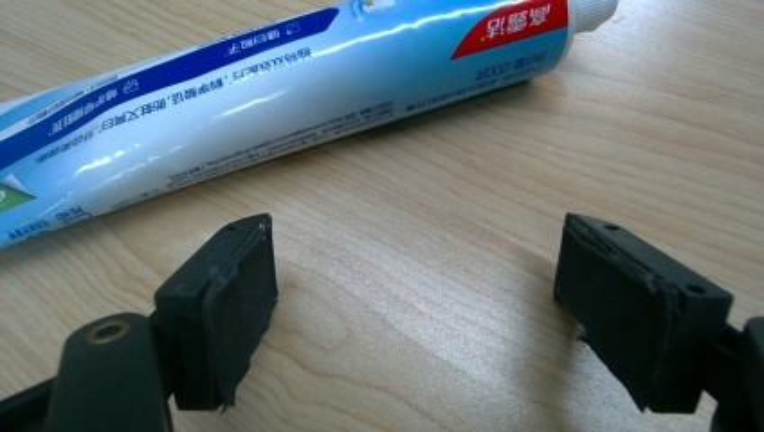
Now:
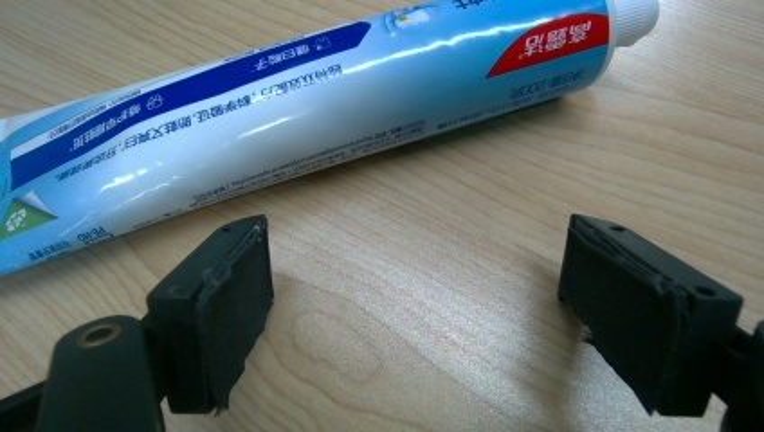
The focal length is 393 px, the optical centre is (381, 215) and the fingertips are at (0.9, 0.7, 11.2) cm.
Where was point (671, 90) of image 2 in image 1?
[635, 74]
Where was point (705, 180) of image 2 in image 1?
[665, 158]
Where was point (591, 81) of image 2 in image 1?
[555, 64]
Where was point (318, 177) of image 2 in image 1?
[291, 159]
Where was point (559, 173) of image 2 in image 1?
[526, 153]
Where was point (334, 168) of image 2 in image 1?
[307, 150]
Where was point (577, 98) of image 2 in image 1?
[544, 81]
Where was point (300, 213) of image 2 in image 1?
[275, 194]
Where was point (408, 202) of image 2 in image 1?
[379, 182]
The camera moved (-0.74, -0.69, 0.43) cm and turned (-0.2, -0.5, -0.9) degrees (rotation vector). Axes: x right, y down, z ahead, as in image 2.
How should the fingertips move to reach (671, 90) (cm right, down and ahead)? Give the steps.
Same point in image 1: (635, 74)
Lens distortion: small
With the camera's turn undone = (635, 74) rotated by (0.2, 0.5, 0.9) degrees = (642, 76)
Parallax in x = 642 - 671 = -29 px
Pixels from centre = 642 - 381 = 261 px
Depth = (focal length * move right - pixels from centre * move ahead) / parallax = (393 * (-0.74) - 261 * 0.43) / (-29) = (-290.82 - 112.23) / (-29) = -403.05 / (-29) = 13.9 cm
Right of the camera ≈ 10.4 cm
Down from the camera ≈ -4.5 cm
From the fingertips = (right, down, depth) - fingertips = (10.4, -4.5, 13.9) - (0.9, 0.7, 11.2) = (9.5, -5.2, 2.7) cm
Would closing now pinch that exact spot? no
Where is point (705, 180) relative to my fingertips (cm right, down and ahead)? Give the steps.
Same point in image 1: (665, 158)
Lens distortion: small
With the camera's turn undone = (665, 158) rotated by (0.2, 0.5, 0.9) degrees = (671, 161)
Parallax in x = 671 - 705 = -34 px
Pixels from centre = 671 - 381 = 290 px
Depth = (focal length * move right - pixels from centre * move ahead) / parallax = (393 * (-0.74) - 290 * 0.43) / (-34) = (-290.82 - 124.7) / (-34) = -415.52 / (-34) = 12.2 cm
Right of the camera = (x - centre x) * depth / focal length = (705 - 381) * 12.2 / 393 = 10.1 cm
Down from the camera = (y - centre y) * depth / focal length = (180 - 215) * 12.2 / 393 = -1.1 cm
From the fingertips = (right, down, depth) - fingertips = (10.1, -1.1, 12.2) - (0.9, 0.7, 11.2) = (9.2, -1.8, 1.0) cm
Would closing now pinch that exact spot? no
